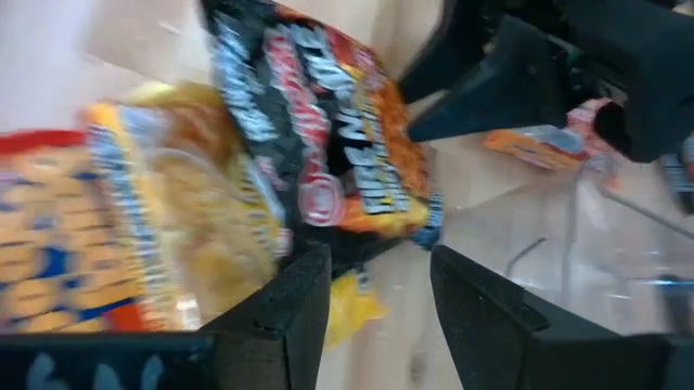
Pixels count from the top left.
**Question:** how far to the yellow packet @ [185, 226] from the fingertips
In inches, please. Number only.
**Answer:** 3.0

